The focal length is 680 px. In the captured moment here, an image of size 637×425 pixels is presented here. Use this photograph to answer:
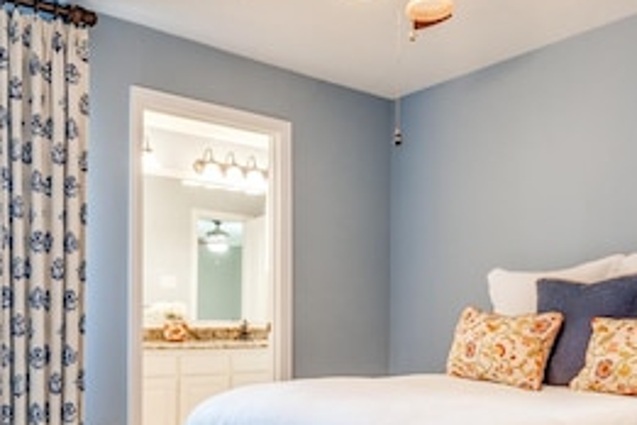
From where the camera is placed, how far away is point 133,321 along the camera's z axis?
3248 mm

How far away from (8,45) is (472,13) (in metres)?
2.06

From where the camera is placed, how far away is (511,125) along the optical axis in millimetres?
3824

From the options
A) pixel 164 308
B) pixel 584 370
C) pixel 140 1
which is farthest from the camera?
pixel 164 308

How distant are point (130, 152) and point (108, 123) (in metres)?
0.16

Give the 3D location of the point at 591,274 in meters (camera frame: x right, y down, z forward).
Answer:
(1.23, 0.30, 3.06)

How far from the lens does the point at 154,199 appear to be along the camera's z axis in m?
5.22

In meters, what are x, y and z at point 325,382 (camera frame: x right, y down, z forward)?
(0.03, 0.62, 2.39)

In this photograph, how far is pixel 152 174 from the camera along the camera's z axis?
5.22 metres

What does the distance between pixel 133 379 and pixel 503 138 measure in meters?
2.36

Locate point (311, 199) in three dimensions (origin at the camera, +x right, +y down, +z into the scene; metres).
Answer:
(-0.05, -0.05, 4.10)

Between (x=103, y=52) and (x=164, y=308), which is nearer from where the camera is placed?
(x=103, y=52)

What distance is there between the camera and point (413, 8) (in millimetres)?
2151

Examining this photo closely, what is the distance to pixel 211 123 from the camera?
3746 mm

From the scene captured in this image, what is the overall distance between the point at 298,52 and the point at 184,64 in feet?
2.04

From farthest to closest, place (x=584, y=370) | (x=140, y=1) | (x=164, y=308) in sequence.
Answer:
(x=164, y=308)
(x=140, y=1)
(x=584, y=370)

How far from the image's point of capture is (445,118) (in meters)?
4.21

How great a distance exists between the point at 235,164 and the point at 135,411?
8.98ft

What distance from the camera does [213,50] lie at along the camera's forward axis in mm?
3789

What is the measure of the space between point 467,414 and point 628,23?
2411mm

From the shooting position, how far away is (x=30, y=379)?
9.21ft
